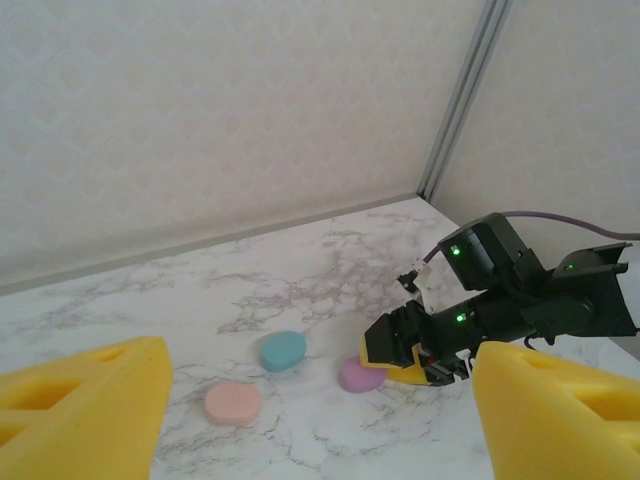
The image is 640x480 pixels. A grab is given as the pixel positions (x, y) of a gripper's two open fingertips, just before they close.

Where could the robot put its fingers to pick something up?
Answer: [[257, 372], [310, 345]]

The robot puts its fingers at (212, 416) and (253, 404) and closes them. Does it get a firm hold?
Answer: No

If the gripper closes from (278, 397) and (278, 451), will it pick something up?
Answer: No

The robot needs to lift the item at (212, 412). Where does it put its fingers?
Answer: [[190, 421], [272, 399]]

